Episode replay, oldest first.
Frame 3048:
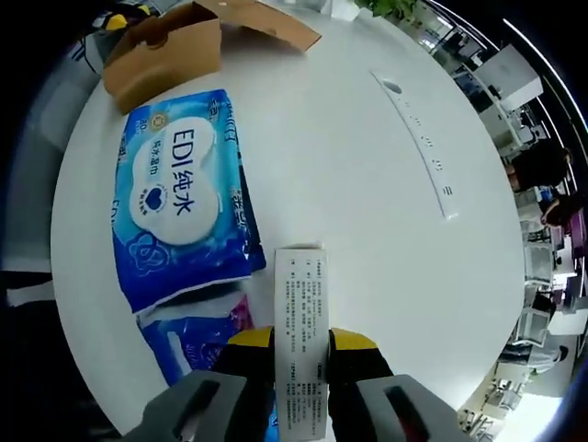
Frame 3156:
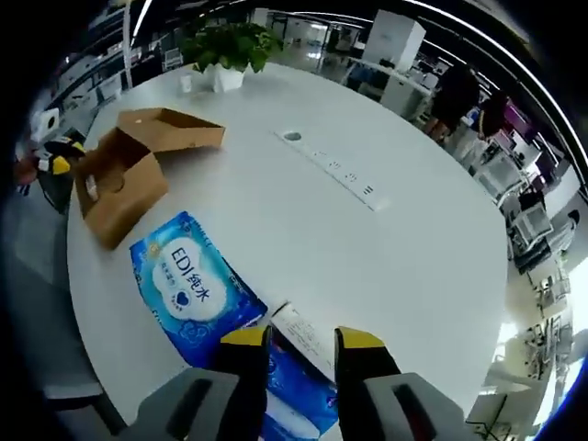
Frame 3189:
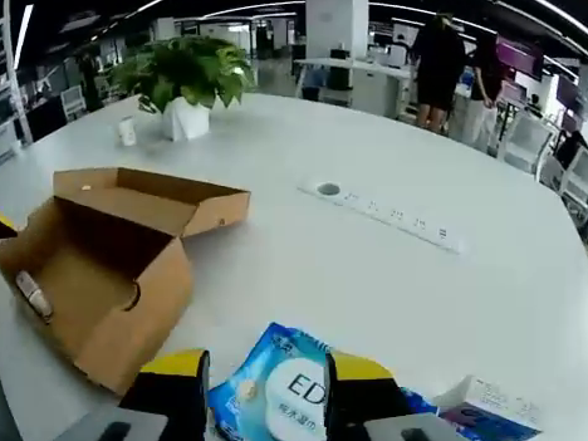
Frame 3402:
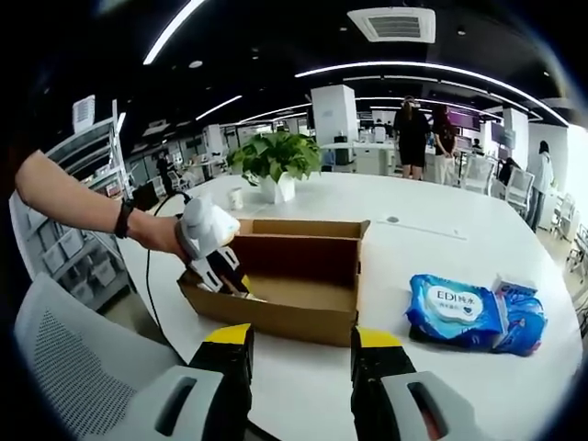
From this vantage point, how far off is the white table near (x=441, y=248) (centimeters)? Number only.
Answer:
40.2
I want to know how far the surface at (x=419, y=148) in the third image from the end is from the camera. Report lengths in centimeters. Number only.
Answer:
52.1
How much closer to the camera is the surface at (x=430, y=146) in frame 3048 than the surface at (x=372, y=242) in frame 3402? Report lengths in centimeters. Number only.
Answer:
23.0
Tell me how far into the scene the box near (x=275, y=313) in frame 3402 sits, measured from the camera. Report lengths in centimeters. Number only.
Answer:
23.8
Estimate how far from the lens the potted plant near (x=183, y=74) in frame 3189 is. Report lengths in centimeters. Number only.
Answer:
52.0
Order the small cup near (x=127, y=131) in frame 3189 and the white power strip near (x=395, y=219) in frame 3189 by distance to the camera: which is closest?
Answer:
white power strip
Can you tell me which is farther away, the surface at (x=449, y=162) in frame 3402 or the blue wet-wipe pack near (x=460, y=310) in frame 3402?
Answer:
surface at (x=449, y=162) in frame 3402
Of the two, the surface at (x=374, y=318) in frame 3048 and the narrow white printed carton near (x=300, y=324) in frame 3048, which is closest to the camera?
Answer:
narrow white printed carton near (x=300, y=324) in frame 3048
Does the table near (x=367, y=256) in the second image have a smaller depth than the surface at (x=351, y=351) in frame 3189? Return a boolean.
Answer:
false
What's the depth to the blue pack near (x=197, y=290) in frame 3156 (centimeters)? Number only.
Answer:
18.4
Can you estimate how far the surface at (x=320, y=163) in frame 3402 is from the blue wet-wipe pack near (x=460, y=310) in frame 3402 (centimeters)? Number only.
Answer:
67.0
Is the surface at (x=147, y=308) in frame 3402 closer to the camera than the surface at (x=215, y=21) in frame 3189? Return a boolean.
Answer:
true
